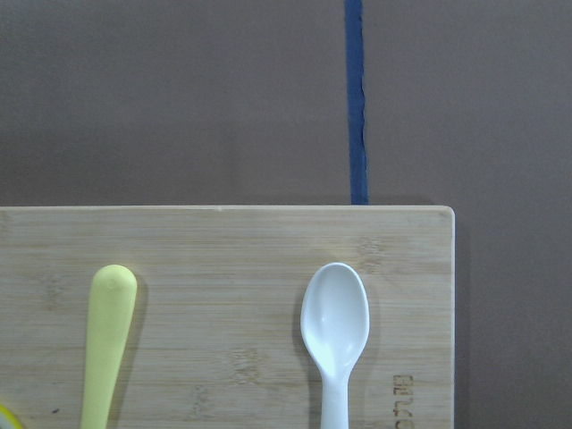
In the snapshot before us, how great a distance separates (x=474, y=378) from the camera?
9.10 inches

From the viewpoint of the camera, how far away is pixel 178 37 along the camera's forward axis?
23.0 cm

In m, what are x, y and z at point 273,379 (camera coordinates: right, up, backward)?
(-0.007, -0.087, -0.223)

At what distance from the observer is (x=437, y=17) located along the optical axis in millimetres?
229

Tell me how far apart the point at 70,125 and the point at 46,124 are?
0.50 inches

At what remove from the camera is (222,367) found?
0.224 m

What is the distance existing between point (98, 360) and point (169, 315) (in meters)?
0.042

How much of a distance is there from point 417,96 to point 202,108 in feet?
0.395

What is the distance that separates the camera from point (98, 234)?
224 mm

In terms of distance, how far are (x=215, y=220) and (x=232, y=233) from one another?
0.012 meters

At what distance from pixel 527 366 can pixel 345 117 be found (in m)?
0.172

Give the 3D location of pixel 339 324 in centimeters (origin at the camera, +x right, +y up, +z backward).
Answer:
(2.7, -5.6, -21.5)

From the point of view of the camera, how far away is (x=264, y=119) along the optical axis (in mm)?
234

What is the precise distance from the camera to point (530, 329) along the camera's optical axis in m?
0.229

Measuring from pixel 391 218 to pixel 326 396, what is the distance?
97mm

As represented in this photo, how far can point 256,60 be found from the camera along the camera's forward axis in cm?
23.1

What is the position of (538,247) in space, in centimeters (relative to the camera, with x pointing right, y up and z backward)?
(13.8, -1.7, -22.8)

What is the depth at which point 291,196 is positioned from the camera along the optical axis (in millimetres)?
234
